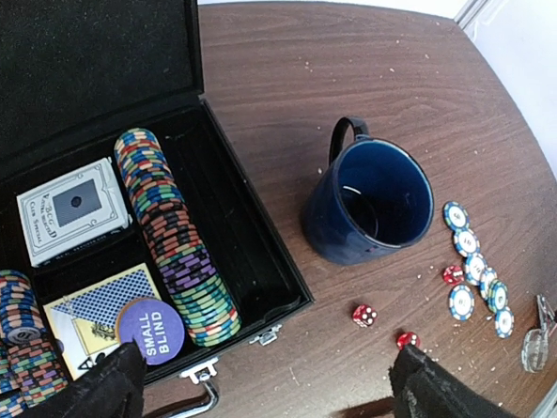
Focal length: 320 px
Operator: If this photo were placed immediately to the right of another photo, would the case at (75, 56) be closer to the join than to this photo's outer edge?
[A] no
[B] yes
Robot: B
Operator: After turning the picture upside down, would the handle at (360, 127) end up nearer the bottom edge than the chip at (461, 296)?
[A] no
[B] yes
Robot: B
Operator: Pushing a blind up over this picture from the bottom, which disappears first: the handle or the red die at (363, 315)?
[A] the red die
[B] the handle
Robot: A
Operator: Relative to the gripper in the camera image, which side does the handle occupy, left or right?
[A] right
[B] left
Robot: A
